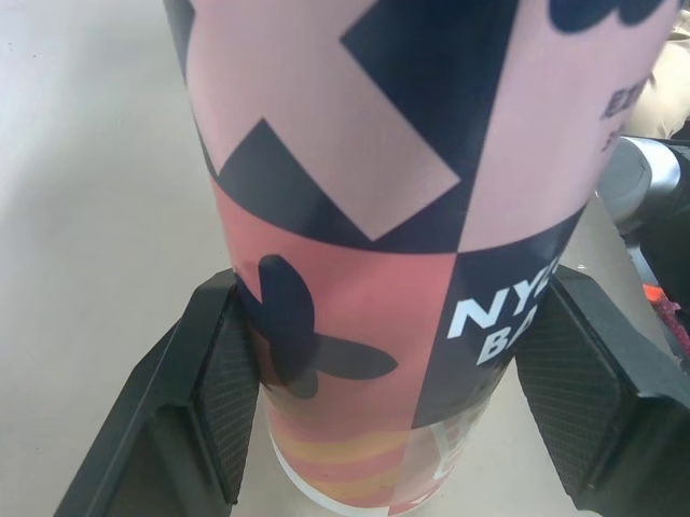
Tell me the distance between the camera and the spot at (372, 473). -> ~8.3 cm
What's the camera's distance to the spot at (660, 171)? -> ~34.4 cm
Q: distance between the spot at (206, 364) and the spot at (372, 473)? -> ~4.3 cm
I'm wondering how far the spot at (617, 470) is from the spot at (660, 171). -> ~37.2 cm
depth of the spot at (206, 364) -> ~6.1 cm
